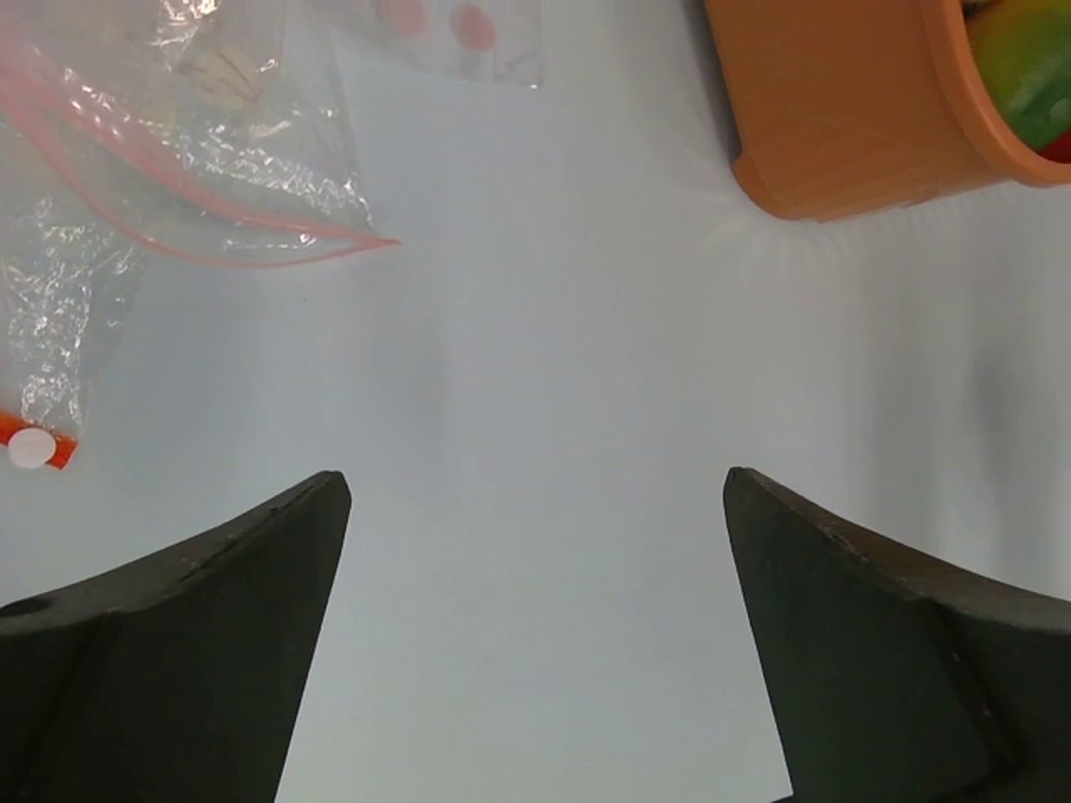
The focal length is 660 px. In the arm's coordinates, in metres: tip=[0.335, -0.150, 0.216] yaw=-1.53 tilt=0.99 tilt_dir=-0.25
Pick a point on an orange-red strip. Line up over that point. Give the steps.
Orange-red strip: pixel (201, 191)
Spot straight below the gripper: (372, 452)
Error right in the picture ≈ -0.076 m
Error up in the picture ≈ 0.116 m
Picture right, in the arm's axes = (cos(yaw), sin(yaw)) = (cos(-1.53), sin(-1.53)) = (0.041, -0.999)
Picture up, in the arm's axes = (-sin(yaw), cos(yaw)) = (0.999, 0.041)
Move = error right × picture right + error up × picture up = -0.076 × (0.041, -0.999) + 0.116 × (0.999, 0.041) = (0.113, 0.081) m
New position = tip + move = (0.335, -0.150) + (0.113, 0.081) = (0.448, -0.069) m
Length of the move = √(0.113² + 0.081²) = 0.139 m
Lined up before moving (within 0.02 m)? 0.139 ≥ 0.02, so no
